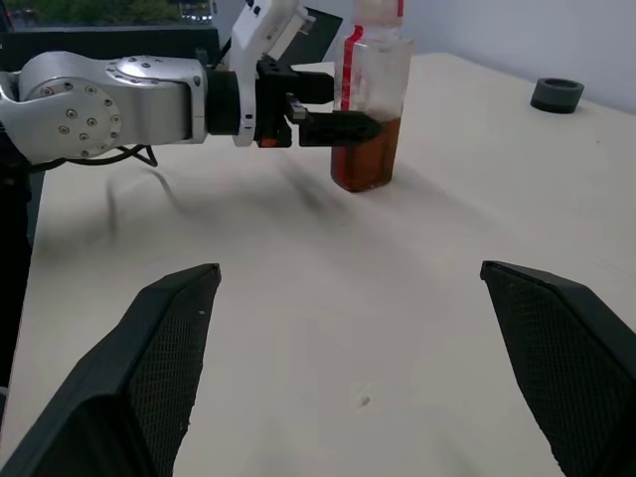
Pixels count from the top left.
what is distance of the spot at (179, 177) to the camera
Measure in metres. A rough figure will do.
The depth is 0.40 m.
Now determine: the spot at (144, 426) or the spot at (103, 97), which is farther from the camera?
The spot at (103, 97) is farther.
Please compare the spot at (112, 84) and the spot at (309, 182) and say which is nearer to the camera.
The nearer one is the spot at (112, 84).
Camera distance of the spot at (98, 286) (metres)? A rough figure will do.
It's about 0.27 m away.
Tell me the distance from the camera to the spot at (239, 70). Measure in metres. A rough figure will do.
It's roughly 0.30 m from the lens.
